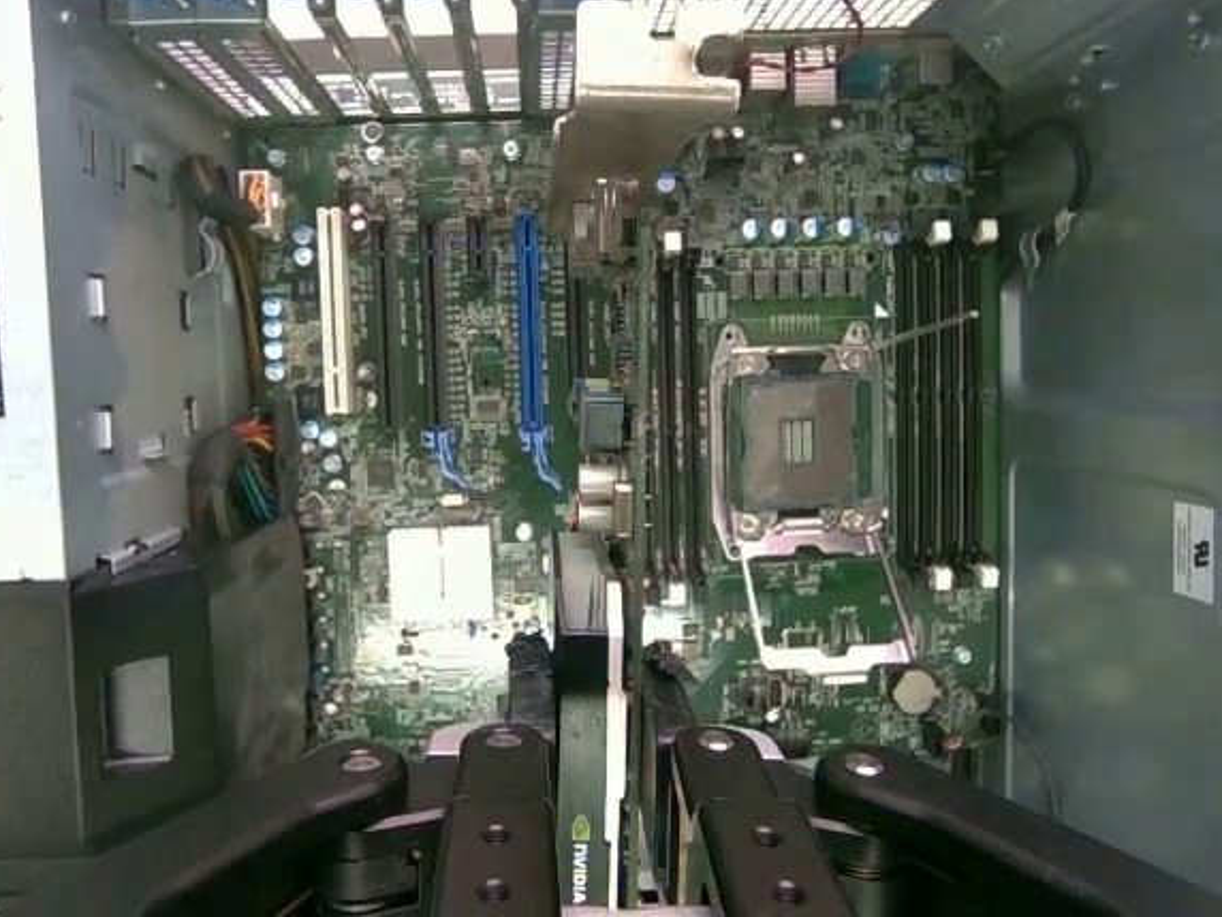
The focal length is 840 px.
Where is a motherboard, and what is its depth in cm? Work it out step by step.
Pixel: (757, 398)
Endpoints: (295, 433), (995, 413)
Apparent size = sqrt((995 - 295)**2 + (433 - 413)**2) = 700 px
True size ~ 30.5 cm
Distance from the camera = focal length * true size / apparent size = 840 * 30.5 / 700 = 36.6 cm
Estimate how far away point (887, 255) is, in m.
0.365
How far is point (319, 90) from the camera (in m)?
0.318
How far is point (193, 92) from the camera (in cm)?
31.0
